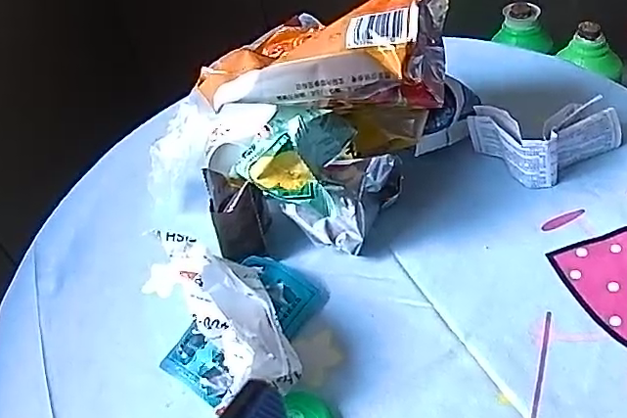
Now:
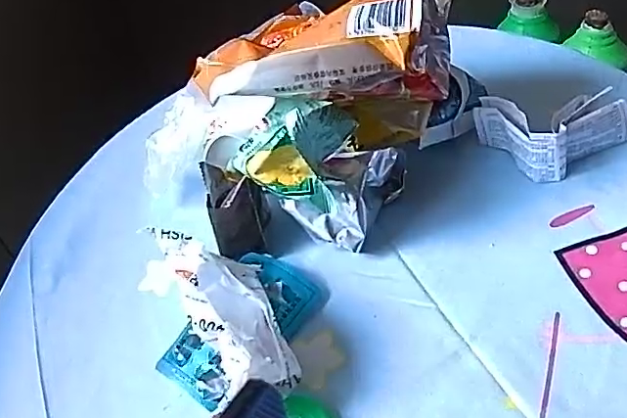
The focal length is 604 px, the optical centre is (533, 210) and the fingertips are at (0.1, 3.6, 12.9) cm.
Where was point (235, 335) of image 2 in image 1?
[238, 332]
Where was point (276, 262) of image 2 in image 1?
[277, 265]
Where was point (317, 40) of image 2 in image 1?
[317, 50]
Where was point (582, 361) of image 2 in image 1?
[573, 358]
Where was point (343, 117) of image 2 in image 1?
[343, 125]
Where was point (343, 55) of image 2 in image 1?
[343, 65]
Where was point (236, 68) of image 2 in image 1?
[239, 77]
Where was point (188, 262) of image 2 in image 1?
[192, 264]
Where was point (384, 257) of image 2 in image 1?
[382, 260]
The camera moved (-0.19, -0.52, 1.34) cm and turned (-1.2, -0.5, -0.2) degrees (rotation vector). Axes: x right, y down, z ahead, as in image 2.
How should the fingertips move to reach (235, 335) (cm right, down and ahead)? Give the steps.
Same point in image 1: (238, 332)
Lens distortion: large, but it has little effect on this depth
Corrected for the turn = (238, 332) rotated by (1.2, 0.5, 0.2) degrees = (245, 317)
Shift in y = 317 - 335 = -18 px
Pixels from centre = 317 - 210 = 107 px
Depth = (focal length × move down - pixels from centre × move ahead) / shift = (604 × (-0.52) - 107 × 1.34) / (-18) = (-314.08 - 143.38) / (-18) = -457.46 / (-18) = 25.4 cm
Right of the camera ≈ -14.0 cm
Down from the camera ≈ 5.9 cm
From the fingertips = (right, down, depth) - fingertips = (-14.0, 5.9, 25.4) - (0.1, 3.6, 12.9) = (-14.1, 2.3, 12.5) cm
Between the fingers? no
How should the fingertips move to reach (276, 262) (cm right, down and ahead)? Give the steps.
Same point in image 1: (277, 265)
Lens distortion: too large to triangulate
Depth ≈ 33.8 cm
Right of the camera ≈ -15.4 cm
Down from the camera ≈ 3.1 cm
From the fingertips = (right, down, depth) - fingertips = (-15.4, 3.1, 33.8) - (0.1, 3.6, 12.9) = (-15.5, -0.5, 20.9) cm
Between the fingers? no
